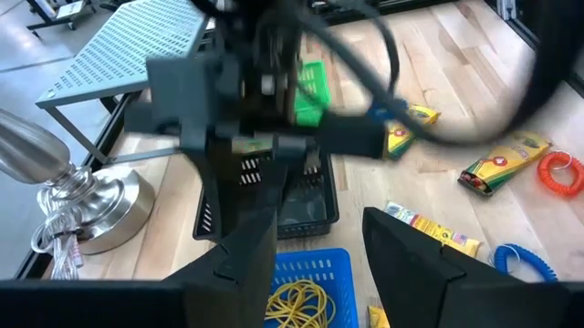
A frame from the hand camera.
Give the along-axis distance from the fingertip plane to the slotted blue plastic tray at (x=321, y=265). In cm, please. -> 13.2 centimetres
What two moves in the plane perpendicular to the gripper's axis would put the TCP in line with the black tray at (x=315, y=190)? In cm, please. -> right 1.5 centimetres, then down 10.2 centimetres
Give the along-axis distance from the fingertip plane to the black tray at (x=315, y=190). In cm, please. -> 24.8 centimetres
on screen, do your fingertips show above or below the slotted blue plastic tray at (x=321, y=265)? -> above
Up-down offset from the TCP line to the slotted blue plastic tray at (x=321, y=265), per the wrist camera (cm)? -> down 12.6 centimetres
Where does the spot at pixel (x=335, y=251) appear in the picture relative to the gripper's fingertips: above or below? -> below
